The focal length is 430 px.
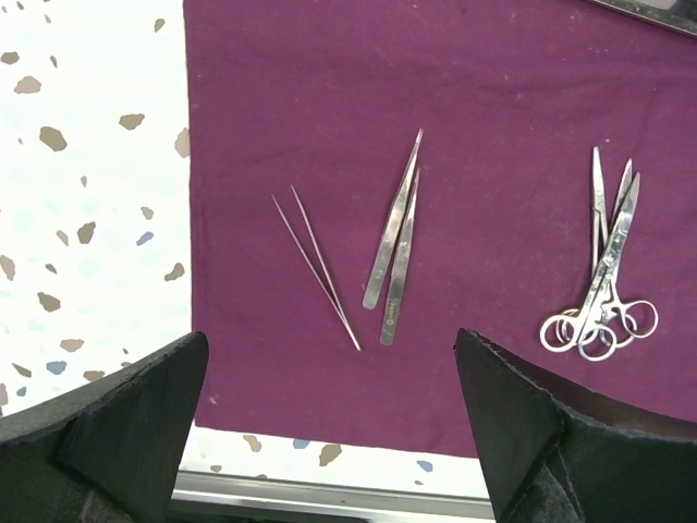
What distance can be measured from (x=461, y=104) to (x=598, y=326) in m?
0.189

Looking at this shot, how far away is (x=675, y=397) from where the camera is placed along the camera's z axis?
1.058 feet

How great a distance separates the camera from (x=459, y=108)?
28.3cm

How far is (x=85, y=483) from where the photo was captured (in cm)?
7.8

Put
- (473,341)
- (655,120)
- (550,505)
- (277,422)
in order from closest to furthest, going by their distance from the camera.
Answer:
(550,505) → (473,341) → (655,120) → (277,422)

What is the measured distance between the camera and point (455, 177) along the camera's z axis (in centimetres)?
29.4

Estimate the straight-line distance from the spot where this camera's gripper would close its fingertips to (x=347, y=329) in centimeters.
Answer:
17.2

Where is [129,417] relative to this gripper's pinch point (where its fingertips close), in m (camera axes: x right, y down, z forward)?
(-0.042, 0.010, -0.055)

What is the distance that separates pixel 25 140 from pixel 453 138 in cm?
31.0

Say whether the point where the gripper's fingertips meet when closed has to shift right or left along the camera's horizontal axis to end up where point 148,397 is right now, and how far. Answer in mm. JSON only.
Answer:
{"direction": "left", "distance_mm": 42}

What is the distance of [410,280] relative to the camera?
0.313 metres

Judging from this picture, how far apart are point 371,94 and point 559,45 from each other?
0.124m

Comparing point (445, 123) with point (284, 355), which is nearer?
point (445, 123)

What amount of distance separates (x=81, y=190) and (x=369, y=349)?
0.248 metres

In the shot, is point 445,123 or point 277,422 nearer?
point 445,123

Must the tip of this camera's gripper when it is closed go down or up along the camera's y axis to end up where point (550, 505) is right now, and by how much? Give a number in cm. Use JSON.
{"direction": "down", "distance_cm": 2.2}

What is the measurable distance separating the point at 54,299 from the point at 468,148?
338 mm

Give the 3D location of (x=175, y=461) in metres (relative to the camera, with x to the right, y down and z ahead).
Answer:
(-0.051, 0.055, 0.119)

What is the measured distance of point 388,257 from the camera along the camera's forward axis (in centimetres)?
30.8

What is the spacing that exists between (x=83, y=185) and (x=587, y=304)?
0.381 metres

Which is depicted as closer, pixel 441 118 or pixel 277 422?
pixel 441 118

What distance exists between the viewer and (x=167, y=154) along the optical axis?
0.998ft

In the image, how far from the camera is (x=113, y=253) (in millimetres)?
324

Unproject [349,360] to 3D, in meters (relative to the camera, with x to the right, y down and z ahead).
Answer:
(-0.005, 0.074, 0.330)

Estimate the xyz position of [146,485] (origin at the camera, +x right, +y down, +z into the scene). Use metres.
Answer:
(-0.051, 0.053, 0.102)

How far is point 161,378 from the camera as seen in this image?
0.110 m

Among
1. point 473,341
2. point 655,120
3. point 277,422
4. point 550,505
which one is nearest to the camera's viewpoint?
point 550,505
